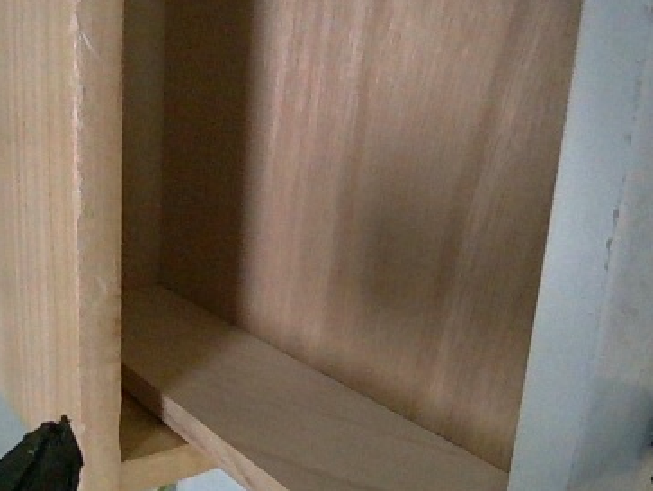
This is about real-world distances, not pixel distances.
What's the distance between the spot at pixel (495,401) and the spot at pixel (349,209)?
~7.1 centimeters
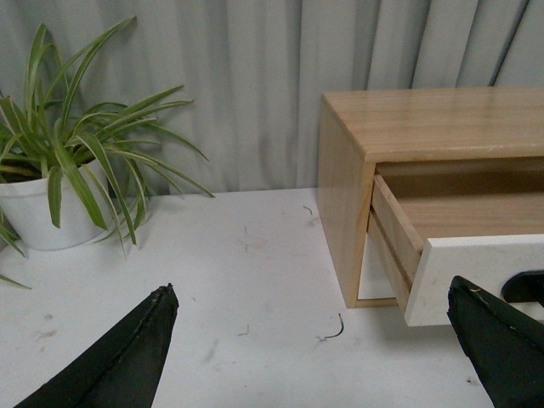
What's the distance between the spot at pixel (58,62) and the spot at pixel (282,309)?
~53.3 centimeters
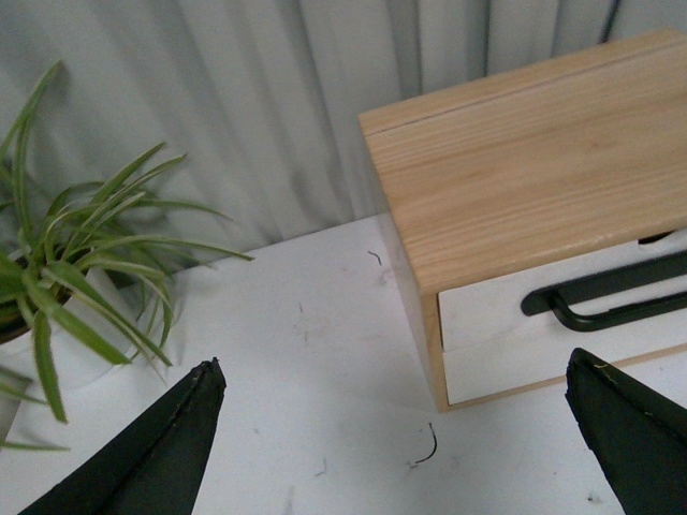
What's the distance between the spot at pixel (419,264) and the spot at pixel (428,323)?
~4.6 centimeters
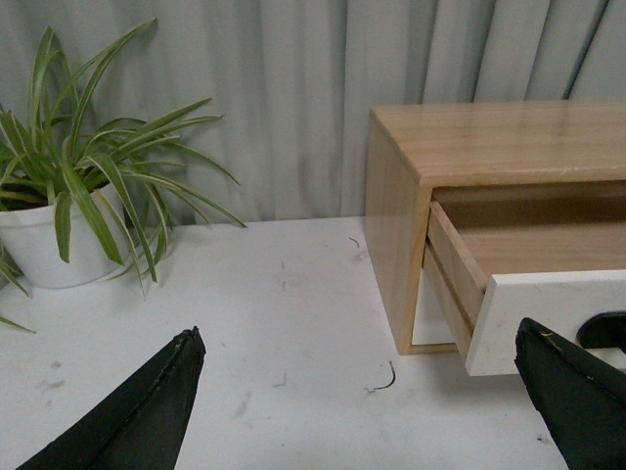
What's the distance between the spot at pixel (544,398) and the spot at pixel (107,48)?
~63.7 centimeters
